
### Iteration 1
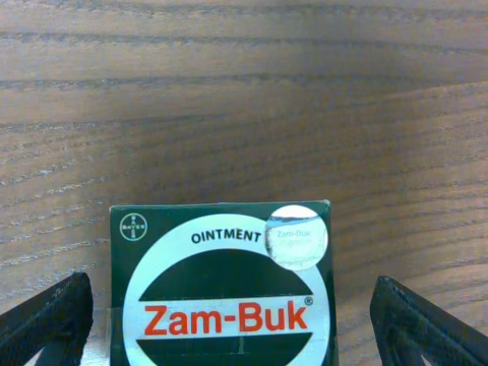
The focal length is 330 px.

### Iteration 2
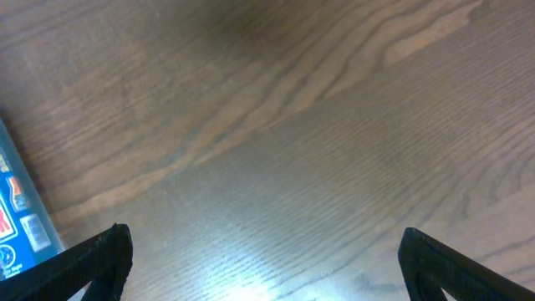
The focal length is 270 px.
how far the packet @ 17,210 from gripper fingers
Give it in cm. 28.2
